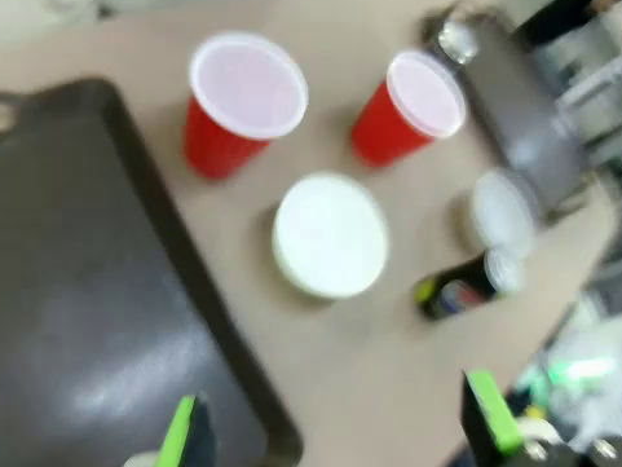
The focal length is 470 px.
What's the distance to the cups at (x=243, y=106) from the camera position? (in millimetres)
Around 390 mm

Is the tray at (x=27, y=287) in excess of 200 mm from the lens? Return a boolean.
True

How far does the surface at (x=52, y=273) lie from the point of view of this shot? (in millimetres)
Around 333 mm

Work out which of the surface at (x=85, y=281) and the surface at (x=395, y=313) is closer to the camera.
The surface at (x=85, y=281)

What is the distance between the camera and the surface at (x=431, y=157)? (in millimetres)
Around 594 mm

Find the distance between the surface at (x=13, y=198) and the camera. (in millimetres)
Around 332 mm

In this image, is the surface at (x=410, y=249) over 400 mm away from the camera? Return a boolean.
True

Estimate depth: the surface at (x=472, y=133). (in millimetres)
Around 656 mm

